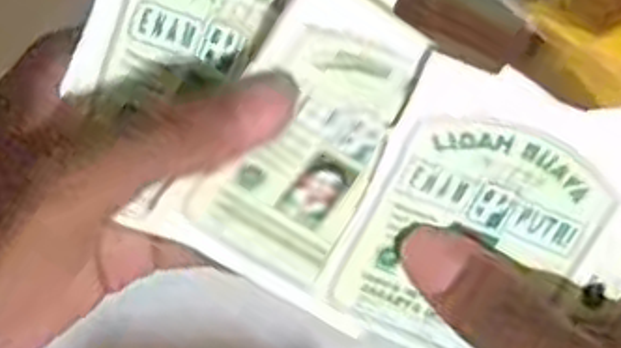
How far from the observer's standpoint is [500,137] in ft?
0.878

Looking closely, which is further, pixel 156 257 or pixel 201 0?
pixel 156 257

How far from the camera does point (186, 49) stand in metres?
0.277

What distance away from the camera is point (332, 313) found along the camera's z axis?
30.1cm

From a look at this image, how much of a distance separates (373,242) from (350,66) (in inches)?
1.95

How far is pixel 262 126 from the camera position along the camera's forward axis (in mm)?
259

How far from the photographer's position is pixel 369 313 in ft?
0.979

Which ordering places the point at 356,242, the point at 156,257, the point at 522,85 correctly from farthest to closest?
1. the point at 156,257
2. the point at 356,242
3. the point at 522,85

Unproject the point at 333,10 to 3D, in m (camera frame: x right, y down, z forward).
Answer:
(0.006, -0.040, 0.263)

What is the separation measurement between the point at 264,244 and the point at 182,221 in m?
0.023

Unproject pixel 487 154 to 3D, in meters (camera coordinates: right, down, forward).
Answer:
(0.043, -0.005, 0.270)

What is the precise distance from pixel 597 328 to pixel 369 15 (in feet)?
0.328

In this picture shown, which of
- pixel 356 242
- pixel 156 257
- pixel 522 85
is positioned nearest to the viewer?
pixel 522 85

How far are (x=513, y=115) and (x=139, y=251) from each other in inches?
4.66

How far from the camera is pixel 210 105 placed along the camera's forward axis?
0.869ft

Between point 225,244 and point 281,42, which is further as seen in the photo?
point 225,244

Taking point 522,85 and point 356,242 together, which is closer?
point 522,85

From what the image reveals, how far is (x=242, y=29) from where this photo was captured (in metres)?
0.276

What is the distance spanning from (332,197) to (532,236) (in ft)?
0.171

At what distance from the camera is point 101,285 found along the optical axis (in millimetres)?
317

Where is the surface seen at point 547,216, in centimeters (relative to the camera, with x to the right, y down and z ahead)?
(6.0, 1.1, 27.8)

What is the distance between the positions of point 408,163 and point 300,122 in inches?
1.15

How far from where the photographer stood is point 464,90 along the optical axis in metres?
0.262
